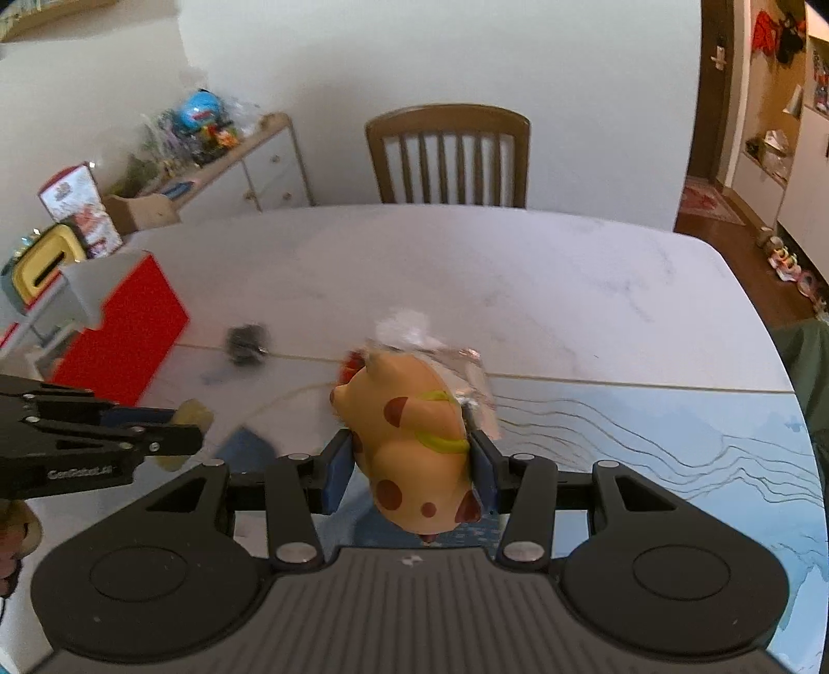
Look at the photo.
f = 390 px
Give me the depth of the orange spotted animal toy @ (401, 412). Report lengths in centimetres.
Depth: 12.4 cm.

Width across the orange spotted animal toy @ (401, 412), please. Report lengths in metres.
Approximately 0.039 m.

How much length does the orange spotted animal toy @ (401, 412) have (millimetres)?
Somewhere around 67 mm.

